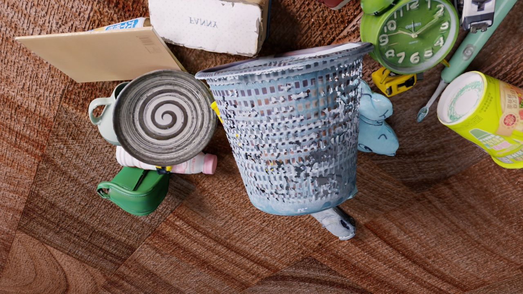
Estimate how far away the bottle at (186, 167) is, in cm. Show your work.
Edges: (116, 158), (216, 164)
Actual size ≈ 20.5 cm
Size in the image = √((216 - 116)² + (164 - 158)²) = 100 px
Focal length ≈ 370 px
Depth = focal length · actual size / size in the image = 370 · 20.5 / 100 = 75.8 cm
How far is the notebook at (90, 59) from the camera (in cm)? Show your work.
Edges: (15, 38), (185, 70)
Actual size ≈ 27.5 cm
Size in the image = √((185 - 15)² + (70 - 38)²) = 173 px
Depth = focal length · actual size / size in the image = 370 · 27.5 / 173 = 58.8 cm
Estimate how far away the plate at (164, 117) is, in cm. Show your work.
Edges: (112, 117), (216, 117)
Actual size ≈ 18.1 cm
Size in the image = 216 - 112 = 104 px
Depth = focal length · actual size / size in the image = 370 · 18.1 / 104 = 64.4 cm
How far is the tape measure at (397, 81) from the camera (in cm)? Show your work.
Edges: (371, 74), (415, 83)
Actual size ≈ 6.5 cm
Size in the image = √((415 - 371)² + (83 - 74)²) = 45 px
Depth = focal length · actual size / size in the image = 370 · 6.5 / 45 = 53.4 cm
